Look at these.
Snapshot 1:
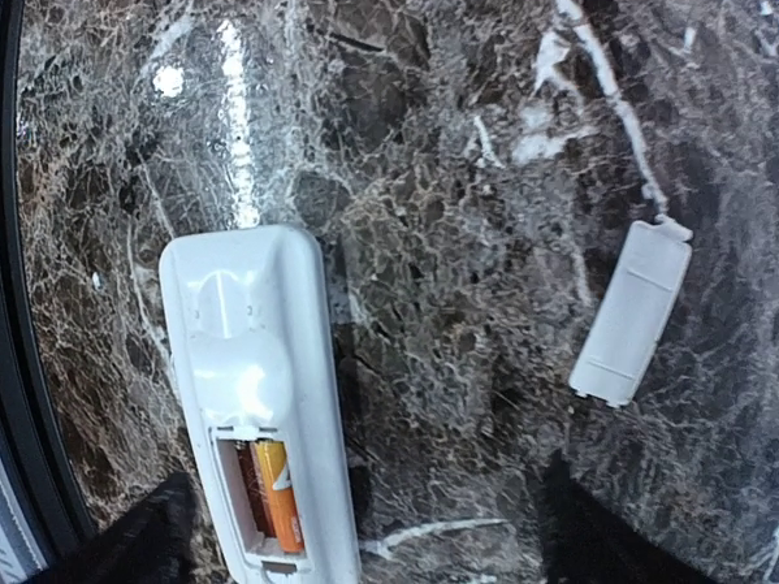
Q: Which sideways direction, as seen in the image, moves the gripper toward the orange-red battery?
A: left
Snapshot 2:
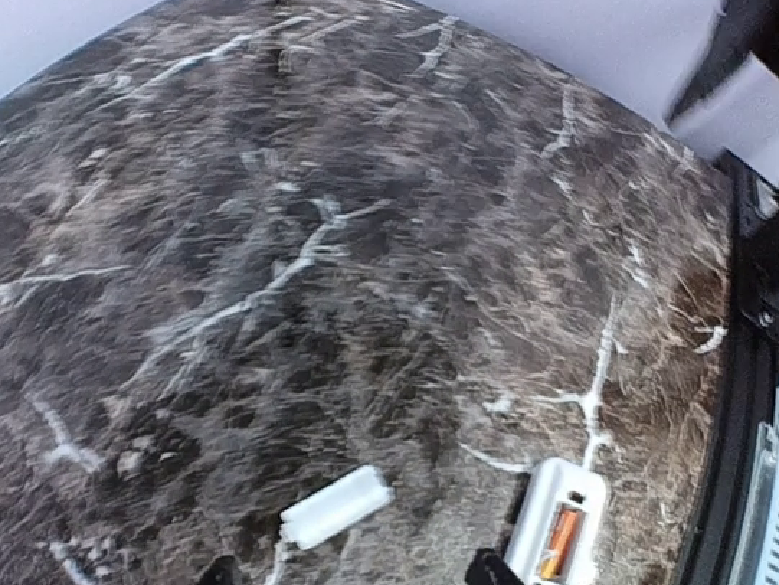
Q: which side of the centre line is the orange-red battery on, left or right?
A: right
